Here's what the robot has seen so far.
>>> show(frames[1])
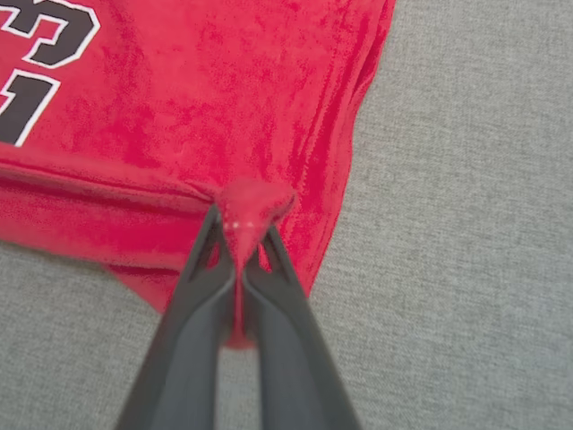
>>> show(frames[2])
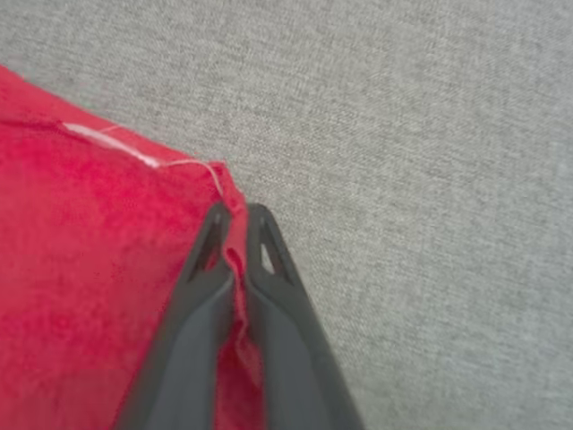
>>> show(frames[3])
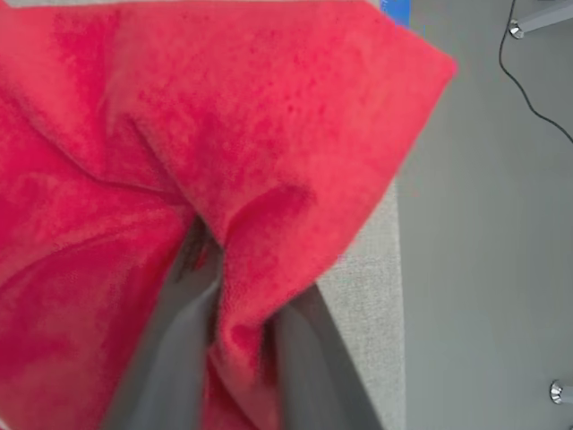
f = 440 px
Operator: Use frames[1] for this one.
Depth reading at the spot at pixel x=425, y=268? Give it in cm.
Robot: 18.1 centimetres
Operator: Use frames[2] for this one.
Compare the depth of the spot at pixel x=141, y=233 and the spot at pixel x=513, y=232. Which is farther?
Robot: the spot at pixel x=513, y=232
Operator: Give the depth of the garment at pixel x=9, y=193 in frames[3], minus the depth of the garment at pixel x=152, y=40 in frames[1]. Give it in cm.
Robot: -7.8 centimetres
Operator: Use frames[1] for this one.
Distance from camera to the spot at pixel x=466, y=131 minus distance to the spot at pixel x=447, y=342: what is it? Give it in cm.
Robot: 2.7 centimetres
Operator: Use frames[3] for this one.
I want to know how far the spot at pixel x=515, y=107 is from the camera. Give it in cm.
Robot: 109.7 centimetres
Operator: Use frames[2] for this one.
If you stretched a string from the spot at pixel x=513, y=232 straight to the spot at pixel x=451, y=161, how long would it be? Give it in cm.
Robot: 2.7 centimetres
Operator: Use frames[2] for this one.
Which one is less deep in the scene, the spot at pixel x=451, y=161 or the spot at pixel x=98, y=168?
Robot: the spot at pixel x=98, y=168
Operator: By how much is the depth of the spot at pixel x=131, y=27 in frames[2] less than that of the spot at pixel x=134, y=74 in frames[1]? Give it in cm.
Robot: 6.8 centimetres
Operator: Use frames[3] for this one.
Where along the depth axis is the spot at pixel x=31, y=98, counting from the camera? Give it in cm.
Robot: 11.5 centimetres
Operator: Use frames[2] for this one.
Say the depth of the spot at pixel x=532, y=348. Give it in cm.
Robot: 13.7 centimetres
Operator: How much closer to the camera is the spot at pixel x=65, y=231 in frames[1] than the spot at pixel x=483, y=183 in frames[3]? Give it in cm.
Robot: 85.8 centimetres
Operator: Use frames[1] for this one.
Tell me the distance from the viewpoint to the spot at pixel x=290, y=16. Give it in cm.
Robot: 21.7 centimetres
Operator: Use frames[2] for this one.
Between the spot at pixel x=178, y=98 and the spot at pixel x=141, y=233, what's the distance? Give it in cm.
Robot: 4.3 centimetres
